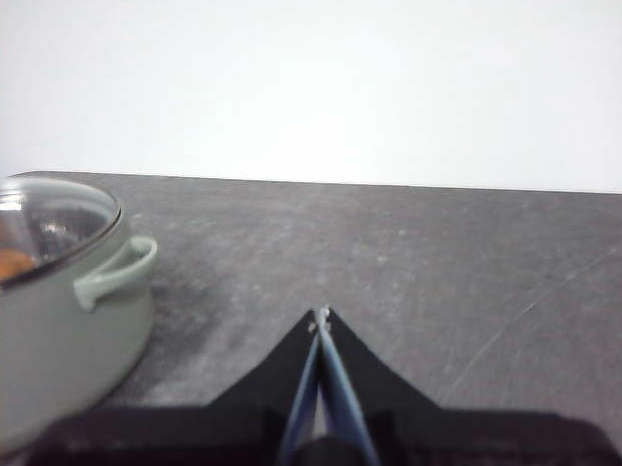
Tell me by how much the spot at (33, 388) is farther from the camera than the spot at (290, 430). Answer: 22.2 centimeters.
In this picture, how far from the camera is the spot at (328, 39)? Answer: 72.6 centimeters.
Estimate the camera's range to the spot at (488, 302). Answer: 46.4 centimeters.
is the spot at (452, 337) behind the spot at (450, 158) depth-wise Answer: No.
